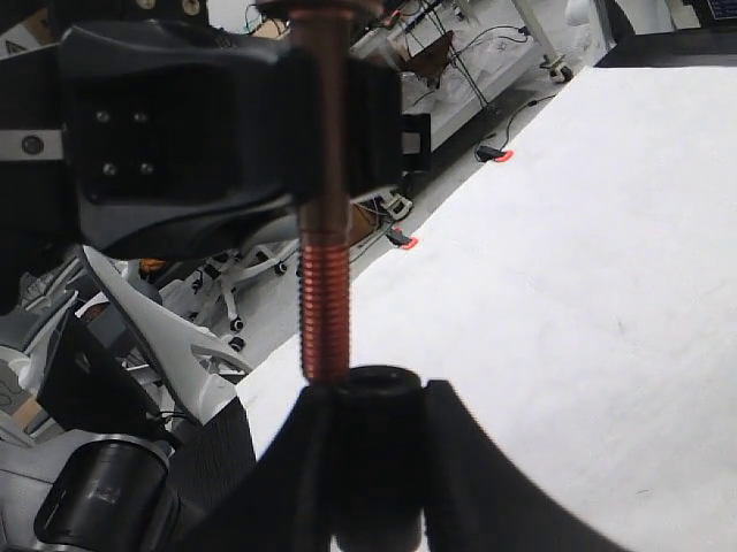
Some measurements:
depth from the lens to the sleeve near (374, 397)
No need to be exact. 10cm
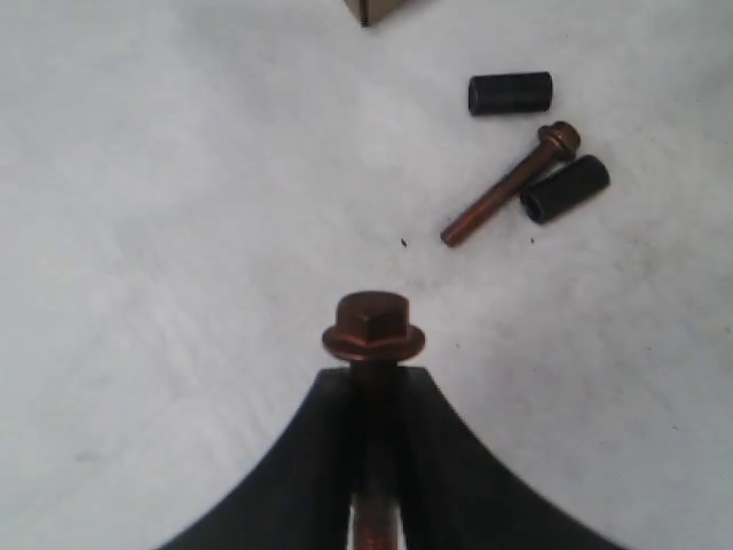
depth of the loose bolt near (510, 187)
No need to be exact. 27cm
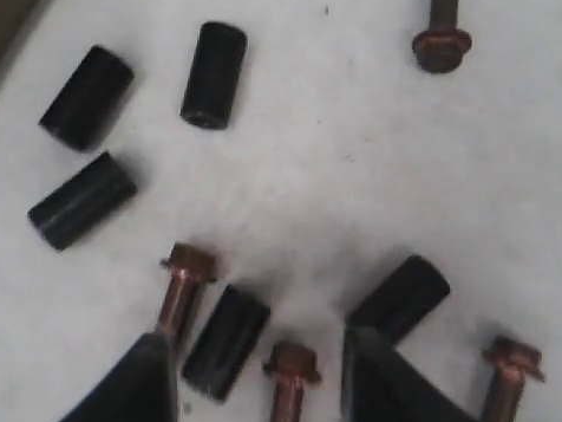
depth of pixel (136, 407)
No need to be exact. 9cm
